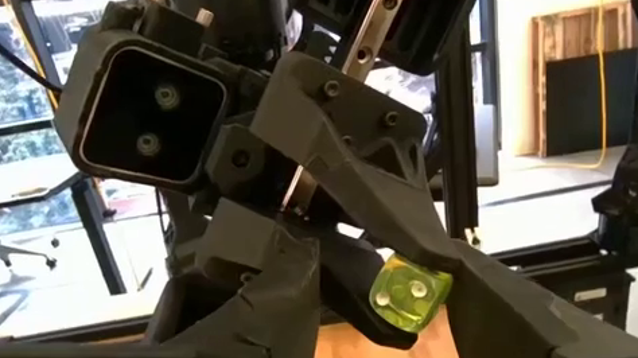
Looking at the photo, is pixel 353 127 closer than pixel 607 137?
Yes

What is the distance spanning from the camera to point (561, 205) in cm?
285.1

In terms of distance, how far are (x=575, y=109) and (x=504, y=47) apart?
32.01 inches

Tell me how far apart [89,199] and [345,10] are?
255.7 cm

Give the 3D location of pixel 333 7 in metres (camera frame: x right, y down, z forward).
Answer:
(0.005, -0.062, 0.157)

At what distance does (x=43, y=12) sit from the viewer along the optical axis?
3.076 metres

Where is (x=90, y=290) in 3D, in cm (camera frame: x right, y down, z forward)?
(-146.0, 71.3, 282.1)

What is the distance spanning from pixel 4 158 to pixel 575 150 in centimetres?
460.2

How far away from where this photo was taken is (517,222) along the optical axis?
8.946 feet

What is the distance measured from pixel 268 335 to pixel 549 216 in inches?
120.98

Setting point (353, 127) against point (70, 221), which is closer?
point (353, 127)

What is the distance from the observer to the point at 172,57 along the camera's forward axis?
5.89 inches

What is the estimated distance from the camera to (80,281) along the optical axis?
2.939 metres

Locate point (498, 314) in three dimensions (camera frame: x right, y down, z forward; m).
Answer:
(0.031, 0.023, 0.073)

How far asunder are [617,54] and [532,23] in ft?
2.446

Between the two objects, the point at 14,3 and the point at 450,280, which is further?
the point at 14,3

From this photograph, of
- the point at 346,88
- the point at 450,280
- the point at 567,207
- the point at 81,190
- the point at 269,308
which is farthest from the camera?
the point at 567,207

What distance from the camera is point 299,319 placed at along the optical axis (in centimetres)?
7.7

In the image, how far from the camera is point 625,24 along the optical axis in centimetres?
331.0

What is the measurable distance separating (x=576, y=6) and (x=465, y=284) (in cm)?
400.6

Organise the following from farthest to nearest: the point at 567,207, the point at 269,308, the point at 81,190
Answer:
the point at 567,207 → the point at 81,190 → the point at 269,308

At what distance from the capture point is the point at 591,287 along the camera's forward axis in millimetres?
617

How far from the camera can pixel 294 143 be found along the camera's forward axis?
0.137m
